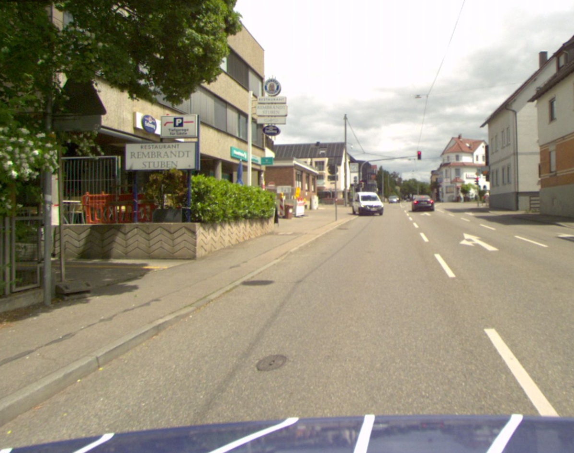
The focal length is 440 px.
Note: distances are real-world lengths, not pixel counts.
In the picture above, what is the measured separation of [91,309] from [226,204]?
19.4 ft

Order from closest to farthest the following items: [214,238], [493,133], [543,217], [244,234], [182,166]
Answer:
[182,166]
[214,238]
[244,234]
[543,217]
[493,133]

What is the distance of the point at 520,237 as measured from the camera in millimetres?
13480

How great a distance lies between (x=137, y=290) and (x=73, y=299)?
1.44 meters

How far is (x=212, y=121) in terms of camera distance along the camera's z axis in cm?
2127

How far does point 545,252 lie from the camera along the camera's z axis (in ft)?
32.6

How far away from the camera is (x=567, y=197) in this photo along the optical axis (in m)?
20.7

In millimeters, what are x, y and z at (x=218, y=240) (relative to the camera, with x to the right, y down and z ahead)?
(-1694, 337, 12434)

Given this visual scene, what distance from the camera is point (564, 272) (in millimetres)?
7525

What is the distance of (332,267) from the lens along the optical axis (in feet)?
32.8

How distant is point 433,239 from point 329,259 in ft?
15.7

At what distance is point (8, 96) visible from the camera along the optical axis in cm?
569

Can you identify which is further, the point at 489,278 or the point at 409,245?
the point at 409,245

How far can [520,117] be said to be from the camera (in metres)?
29.8

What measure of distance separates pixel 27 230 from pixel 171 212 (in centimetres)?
496

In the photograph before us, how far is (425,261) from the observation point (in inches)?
390

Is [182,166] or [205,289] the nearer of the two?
[205,289]

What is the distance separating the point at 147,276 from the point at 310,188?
35.0 m

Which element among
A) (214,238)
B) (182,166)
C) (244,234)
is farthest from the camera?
(244,234)

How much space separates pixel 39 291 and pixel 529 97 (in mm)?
33155

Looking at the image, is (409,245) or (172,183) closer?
(172,183)

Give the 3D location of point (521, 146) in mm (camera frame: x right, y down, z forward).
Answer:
(17788, -5991, 29923)

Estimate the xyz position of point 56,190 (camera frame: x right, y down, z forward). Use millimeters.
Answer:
(-3188, -545, 7023)
